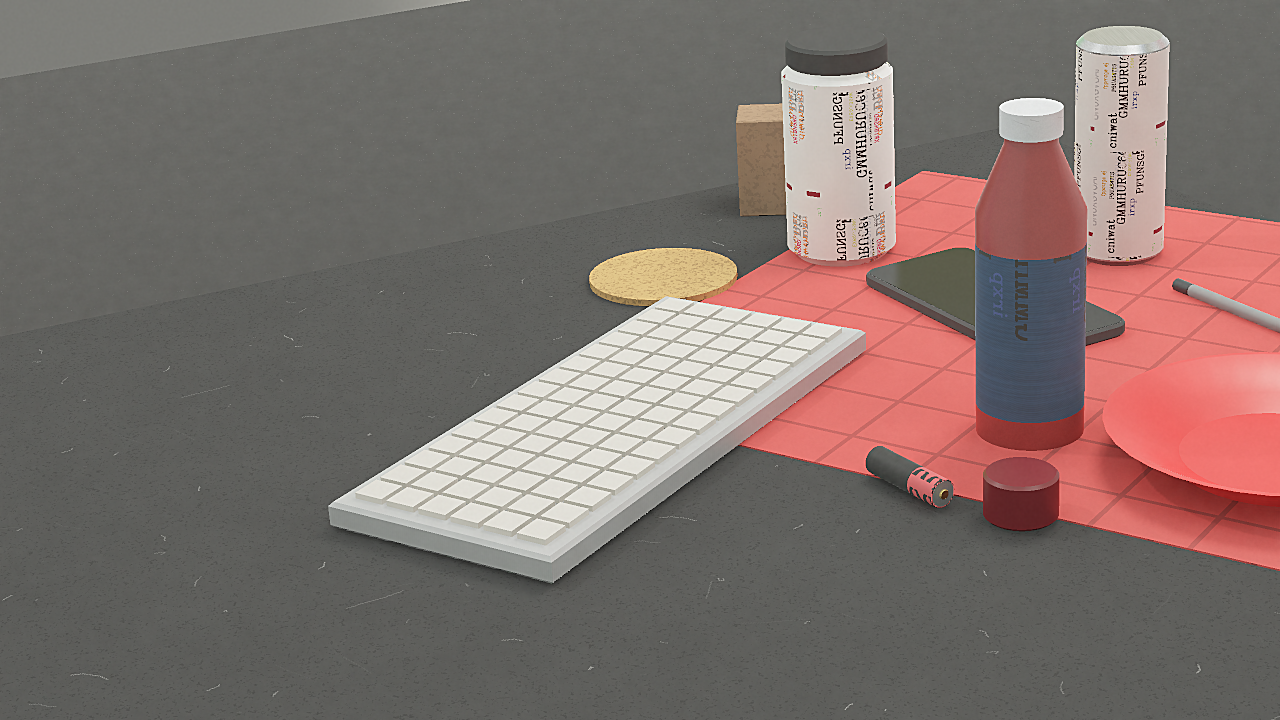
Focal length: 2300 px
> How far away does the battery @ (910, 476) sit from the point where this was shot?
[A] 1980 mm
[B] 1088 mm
B
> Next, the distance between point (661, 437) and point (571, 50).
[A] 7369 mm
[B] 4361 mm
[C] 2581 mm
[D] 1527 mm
B
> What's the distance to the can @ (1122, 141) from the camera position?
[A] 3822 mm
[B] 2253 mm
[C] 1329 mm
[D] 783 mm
C
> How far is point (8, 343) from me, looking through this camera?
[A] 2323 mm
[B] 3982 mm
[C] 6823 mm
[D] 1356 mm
D
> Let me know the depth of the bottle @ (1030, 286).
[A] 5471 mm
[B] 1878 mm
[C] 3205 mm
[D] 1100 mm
D
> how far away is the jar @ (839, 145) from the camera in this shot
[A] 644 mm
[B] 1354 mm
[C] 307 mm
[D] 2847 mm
B
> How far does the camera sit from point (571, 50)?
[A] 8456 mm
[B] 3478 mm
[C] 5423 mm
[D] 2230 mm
C
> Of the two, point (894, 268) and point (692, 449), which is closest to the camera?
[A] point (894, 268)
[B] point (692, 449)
B
